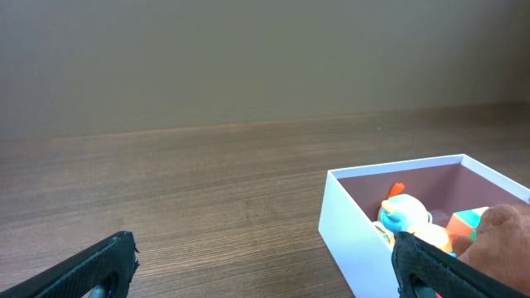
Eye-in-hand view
Vertically, in the tool's frame, how far is it from the tool tip's line to the plush? Answer in inches. No need to be exact.
=> down 4
how much do we shift the wrist sideways to center the fingers on the plush
Answer in inches. No need to be exact.
=> right 7
Camera distance of the plush? Answer in inches. No need to be exact. Just the number.
=> 8
